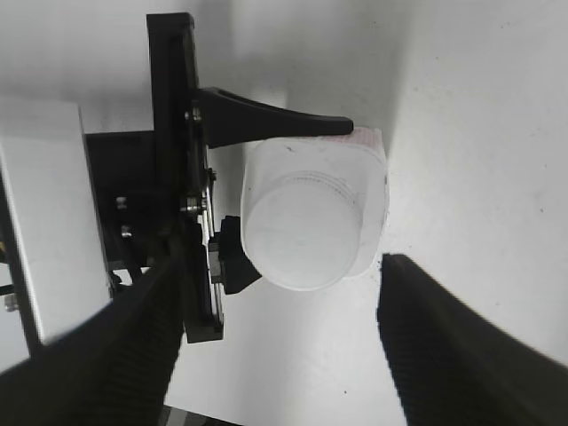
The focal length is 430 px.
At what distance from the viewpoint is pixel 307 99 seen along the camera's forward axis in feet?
0.842

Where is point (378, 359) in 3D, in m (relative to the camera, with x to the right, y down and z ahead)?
(0.063, 0.111, 0.298)

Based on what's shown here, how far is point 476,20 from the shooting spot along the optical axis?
0.746 ft

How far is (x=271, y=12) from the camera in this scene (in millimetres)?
247

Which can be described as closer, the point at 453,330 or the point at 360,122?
the point at 453,330

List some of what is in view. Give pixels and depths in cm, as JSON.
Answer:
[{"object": "cap", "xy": [302, 226], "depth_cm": 14.2}, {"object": "bottle", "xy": [372, 190], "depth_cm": 16.2}]

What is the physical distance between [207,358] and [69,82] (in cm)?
21.5

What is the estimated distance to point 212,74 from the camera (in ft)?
0.865

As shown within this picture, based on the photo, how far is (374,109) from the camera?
9.86 inches

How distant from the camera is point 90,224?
0.404 ft

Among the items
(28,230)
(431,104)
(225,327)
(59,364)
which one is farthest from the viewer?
(225,327)

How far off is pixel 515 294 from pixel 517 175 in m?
0.074

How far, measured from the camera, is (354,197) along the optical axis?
152mm

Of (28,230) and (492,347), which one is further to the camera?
(28,230)

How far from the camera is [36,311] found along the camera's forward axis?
0.124m

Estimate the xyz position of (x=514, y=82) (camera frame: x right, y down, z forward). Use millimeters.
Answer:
(120, -61, 232)

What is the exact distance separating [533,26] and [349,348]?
22.2 cm

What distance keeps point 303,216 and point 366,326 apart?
178mm
